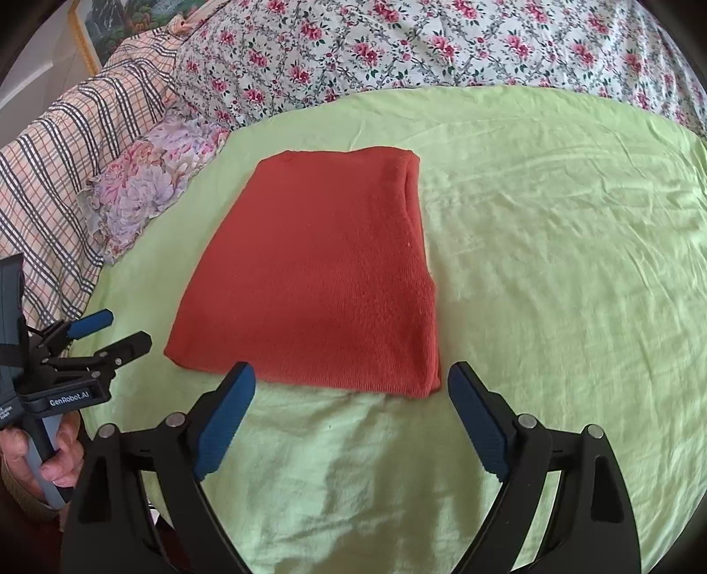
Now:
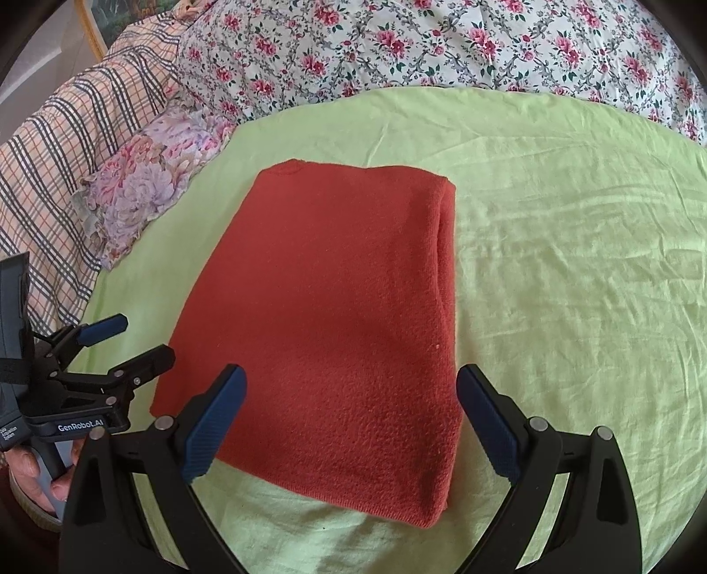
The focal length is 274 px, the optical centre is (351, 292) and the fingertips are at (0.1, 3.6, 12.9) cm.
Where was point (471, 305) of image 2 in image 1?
[437, 237]
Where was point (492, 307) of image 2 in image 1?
[454, 236]
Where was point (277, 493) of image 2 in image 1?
[285, 401]
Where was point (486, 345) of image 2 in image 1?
[452, 260]
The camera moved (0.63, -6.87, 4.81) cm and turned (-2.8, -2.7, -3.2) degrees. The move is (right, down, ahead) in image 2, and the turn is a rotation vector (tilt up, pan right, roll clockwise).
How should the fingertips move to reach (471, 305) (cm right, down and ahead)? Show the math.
Same point in image 1: (437, 237)
Lens distortion: small
With the camera's turn undone = (437, 237) rotated by (2.8, 2.7, 3.2) degrees = (456, 227)
Shift in y = 227 − 305 = -78 px
Pixels from centre = 227 − 292 = -65 px
Depth = (focal length × move down − pixels from centre × move ahead) / shift = (274 × (-6.87) − (-65) × 4.81) / (-78) = (-1882.38 − (-312.65)) / (-78) = -1569.73 / (-78) = 20.1 cm
Right of the camera ≈ 9.4 cm
Down from the camera ≈ 1.0 cm
Offset = (right, down, depth) − fingertips = (9.4, 1.0, 20.1) − (0.1, 3.6, 12.9) = (9.3, -2.6, 7.2) cm
Would closing now pinch that exact spot? no
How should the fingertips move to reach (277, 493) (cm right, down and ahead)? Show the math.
Same point in image 1: (285, 401)
Lens distortion: too large to triangulate
Estimated depth ≈ 14.4 cm
Right of the camera ≈ -5.0 cm
Down from the camera ≈ 13.8 cm
Offset = (right, down, depth) − fingertips = (-5.0, 13.8, 14.4) − (0.1, 3.6, 12.9) = (-5.1, 10.2, 1.5) cm
Would closing now pinch that exact spot? no
